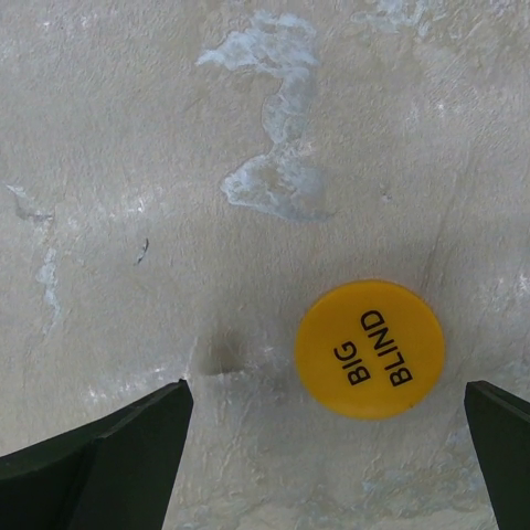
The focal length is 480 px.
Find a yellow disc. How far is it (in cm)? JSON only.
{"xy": [370, 337], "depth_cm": 15.5}
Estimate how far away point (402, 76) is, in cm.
13.6
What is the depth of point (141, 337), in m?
0.160
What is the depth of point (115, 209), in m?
0.148
